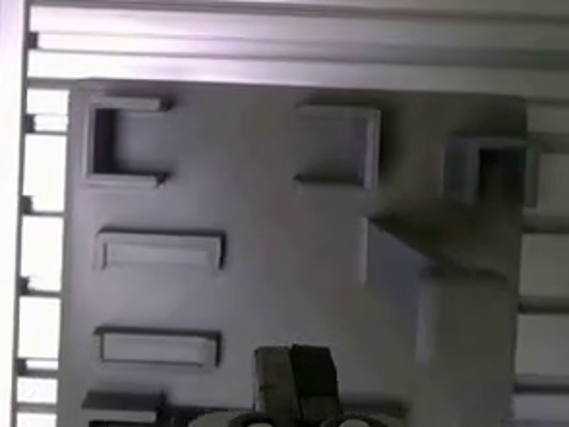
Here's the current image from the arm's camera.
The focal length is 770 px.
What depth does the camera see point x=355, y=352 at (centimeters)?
That's 37.3 centimeters.
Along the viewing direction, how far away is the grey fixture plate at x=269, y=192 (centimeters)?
Approximately 36.1 centimeters.
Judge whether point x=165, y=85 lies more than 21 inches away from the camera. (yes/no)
No.
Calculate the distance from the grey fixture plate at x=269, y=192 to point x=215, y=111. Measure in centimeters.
4.6 centimeters or so.
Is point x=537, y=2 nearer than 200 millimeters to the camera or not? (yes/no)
No.
